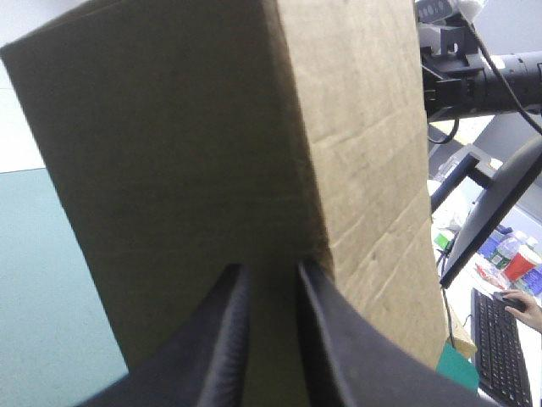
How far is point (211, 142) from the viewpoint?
117 millimetres

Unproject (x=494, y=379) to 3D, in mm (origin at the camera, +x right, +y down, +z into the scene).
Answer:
(432, 376, 808)

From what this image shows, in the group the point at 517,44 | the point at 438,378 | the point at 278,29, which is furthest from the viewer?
the point at 517,44

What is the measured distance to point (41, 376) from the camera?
1.448ft

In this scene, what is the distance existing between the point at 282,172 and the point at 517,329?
1145mm

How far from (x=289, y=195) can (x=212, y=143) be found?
26 millimetres

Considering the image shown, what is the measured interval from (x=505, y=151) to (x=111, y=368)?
11.816 ft

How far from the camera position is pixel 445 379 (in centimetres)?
6.4

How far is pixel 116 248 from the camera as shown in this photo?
0.144 metres

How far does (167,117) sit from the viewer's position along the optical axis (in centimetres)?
11.9

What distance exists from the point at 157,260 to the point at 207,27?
7.6cm

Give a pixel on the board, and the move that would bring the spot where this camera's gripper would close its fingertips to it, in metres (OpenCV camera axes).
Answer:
(212, 144), offset (-0.017, -0.042, -0.003)

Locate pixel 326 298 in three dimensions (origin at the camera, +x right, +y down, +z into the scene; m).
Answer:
(0.013, 0.026, 0.093)

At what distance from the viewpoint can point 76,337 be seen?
1.625ft

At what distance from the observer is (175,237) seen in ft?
0.435

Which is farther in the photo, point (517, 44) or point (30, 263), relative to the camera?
point (517, 44)

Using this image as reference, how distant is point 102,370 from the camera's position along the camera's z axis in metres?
0.476

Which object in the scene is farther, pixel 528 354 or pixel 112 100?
pixel 528 354
